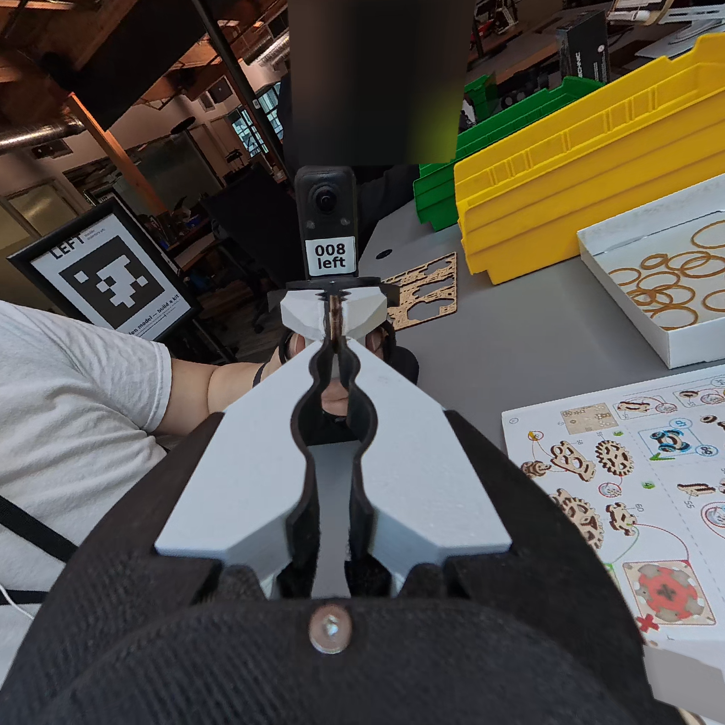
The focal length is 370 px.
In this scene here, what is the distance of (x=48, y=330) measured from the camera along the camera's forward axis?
349 mm

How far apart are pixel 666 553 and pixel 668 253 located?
0.289m

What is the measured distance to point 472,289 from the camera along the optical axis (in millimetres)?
473

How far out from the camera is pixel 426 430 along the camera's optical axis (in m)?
0.090

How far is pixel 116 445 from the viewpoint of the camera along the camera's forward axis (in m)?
0.354

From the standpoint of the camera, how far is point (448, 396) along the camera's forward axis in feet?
1.136

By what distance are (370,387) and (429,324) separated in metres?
0.365

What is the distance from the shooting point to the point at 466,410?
0.323 meters

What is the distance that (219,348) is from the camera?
3.866 feet

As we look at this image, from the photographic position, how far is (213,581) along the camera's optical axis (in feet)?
0.189

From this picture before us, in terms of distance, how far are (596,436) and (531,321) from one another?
15.6 cm

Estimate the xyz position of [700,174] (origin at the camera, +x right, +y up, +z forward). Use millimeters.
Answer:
(302, 168, 358)

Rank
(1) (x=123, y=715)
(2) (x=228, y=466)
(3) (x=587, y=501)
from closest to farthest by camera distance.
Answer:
(1) (x=123, y=715)
(2) (x=228, y=466)
(3) (x=587, y=501)

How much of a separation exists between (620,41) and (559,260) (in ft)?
4.080

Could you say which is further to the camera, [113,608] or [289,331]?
[289,331]

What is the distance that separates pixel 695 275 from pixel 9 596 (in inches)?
22.90

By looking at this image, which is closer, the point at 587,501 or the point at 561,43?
the point at 587,501

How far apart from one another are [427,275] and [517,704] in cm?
54.9

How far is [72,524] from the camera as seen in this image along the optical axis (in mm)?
301

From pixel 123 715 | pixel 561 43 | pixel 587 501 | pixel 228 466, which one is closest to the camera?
pixel 123 715

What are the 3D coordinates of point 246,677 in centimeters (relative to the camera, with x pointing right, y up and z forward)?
(-1.4, -3.9, 4.4)

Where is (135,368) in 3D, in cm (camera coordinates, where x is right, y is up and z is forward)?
(-25.4, -0.7, 39.4)

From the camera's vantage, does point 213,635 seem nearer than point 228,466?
Yes
